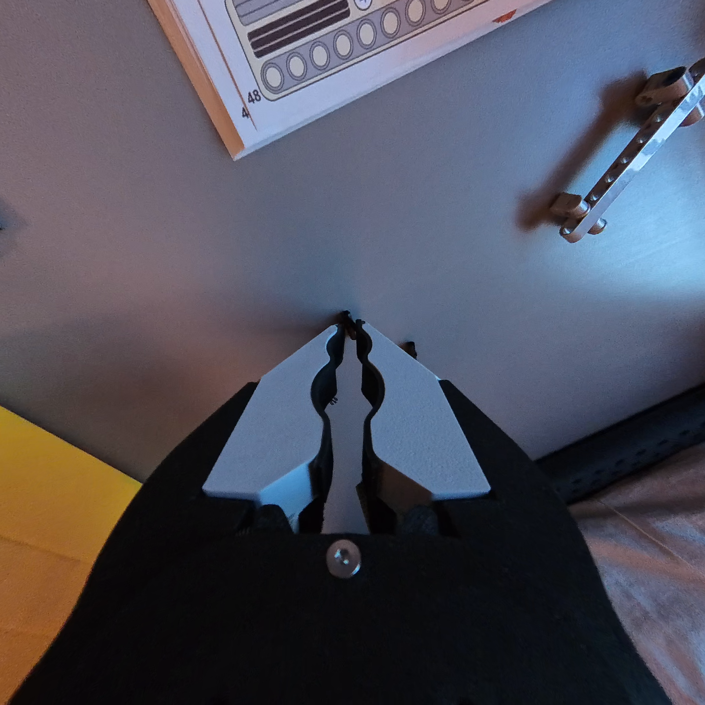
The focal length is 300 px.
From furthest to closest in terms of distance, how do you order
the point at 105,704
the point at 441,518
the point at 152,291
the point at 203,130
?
the point at 152,291 > the point at 203,130 > the point at 441,518 > the point at 105,704

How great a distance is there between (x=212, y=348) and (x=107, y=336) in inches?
1.66

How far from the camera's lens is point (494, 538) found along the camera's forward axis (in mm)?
56

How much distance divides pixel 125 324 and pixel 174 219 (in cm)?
5.2

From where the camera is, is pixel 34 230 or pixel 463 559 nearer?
pixel 463 559

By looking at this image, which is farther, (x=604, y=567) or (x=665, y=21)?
(x=604, y=567)

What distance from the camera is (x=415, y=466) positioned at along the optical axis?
0.069m

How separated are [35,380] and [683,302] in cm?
38.4

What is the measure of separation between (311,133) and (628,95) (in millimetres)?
134

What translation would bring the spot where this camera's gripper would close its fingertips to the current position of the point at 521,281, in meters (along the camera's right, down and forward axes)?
(0.095, -0.026, 0.013)

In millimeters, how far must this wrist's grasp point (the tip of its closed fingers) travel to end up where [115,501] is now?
158

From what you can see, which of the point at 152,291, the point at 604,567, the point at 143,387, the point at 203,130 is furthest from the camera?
the point at 604,567

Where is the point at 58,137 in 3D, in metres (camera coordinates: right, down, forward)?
(-0.092, -0.067, 0.092)

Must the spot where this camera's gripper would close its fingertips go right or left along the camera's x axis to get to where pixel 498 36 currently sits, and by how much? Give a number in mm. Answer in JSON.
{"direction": "right", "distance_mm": 51}

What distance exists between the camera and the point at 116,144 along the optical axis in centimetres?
9.6

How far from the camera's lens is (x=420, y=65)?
0.337 feet

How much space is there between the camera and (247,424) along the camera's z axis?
81mm

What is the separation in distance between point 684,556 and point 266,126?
1.321 feet

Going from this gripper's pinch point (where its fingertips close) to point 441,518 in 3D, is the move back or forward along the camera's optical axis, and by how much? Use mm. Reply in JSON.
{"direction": "back", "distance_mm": 92}

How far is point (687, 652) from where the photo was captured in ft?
0.680

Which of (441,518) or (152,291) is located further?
(152,291)

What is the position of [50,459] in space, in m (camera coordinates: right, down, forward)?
(-0.143, 0.051, 0.140)

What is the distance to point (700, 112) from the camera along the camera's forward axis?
119 millimetres

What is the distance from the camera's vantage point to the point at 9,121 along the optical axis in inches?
3.46

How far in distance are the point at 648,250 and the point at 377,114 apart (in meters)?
0.179

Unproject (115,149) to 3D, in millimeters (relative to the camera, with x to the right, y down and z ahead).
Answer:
(-78, -66, 97)

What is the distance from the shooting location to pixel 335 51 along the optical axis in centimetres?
9.5
